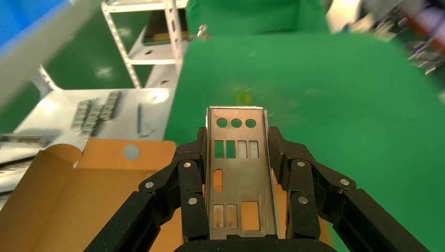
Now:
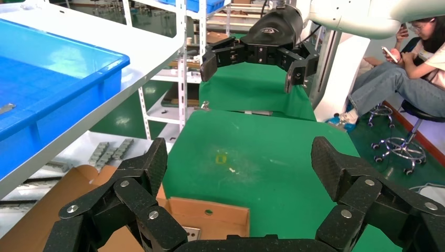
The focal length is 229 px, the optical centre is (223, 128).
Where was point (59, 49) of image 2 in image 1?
out of view
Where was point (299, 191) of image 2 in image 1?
[356, 126]
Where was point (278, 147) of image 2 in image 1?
[313, 72]
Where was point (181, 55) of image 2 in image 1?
out of view
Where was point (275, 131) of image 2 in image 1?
[302, 51]
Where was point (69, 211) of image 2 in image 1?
on the gripper
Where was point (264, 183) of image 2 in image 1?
[309, 122]
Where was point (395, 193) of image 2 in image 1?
on the gripper
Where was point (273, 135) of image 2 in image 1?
[301, 57]
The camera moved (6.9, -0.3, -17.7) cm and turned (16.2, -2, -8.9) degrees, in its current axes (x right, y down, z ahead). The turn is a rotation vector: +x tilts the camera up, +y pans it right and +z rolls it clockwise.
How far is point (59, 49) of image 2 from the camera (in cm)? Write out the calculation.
In image 1: out of view, so can't triangulate
Depth ≈ 40.6 cm
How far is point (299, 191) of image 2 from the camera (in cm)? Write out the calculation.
In image 1: (356, 126)
Lens distortion: small
With the camera's turn undone = (356, 126) rotated by (-16.2, 2, 8.9) degrees = (368, 216)
Shift in x = 368 - 299 = 69 px
Pixels from centre = 368 - 223 = 145 px
Depth = (focal length · move right - pixels from centre · move ahead) / shift = (229 · 6.9 - 145 · (-17.7)) / 69 = (1580.1 - (-2566.5)) / 69 = 4146.6 / 69 = 60.1 cm
